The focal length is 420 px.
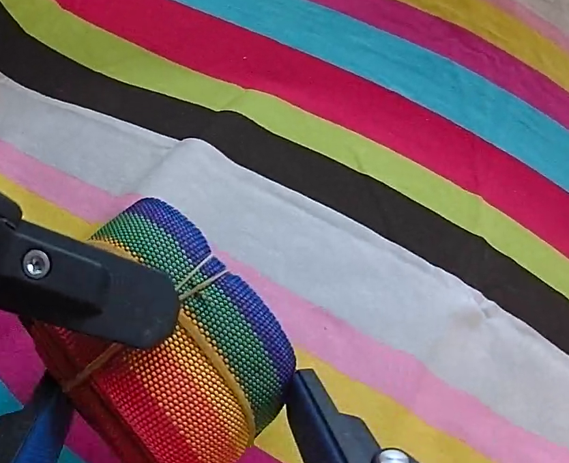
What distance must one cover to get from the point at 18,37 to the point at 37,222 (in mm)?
204

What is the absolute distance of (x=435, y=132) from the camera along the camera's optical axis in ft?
0.985

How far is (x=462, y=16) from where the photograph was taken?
33.3 centimetres

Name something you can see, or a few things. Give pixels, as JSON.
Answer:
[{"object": "thin elastic band", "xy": [204, 283]}]

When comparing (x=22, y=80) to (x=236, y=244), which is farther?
(x=22, y=80)

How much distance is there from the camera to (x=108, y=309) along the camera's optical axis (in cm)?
7.5

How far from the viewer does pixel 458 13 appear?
333mm

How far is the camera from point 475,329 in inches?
7.58

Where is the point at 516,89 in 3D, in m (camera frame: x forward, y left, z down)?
(0.318, -0.213, -0.125)

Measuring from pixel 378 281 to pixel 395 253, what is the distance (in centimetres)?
2.3

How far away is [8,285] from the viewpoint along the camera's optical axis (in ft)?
0.188

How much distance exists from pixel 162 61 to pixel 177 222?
245mm

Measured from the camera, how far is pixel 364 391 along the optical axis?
15.9cm

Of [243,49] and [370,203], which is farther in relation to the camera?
[243,49]

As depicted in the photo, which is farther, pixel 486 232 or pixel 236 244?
pixel 486 232

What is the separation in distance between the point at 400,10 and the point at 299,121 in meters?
0.175

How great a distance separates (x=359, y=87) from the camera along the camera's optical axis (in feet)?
1.035

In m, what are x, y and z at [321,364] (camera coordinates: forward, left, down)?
(0.164, -0.016, 0.053)
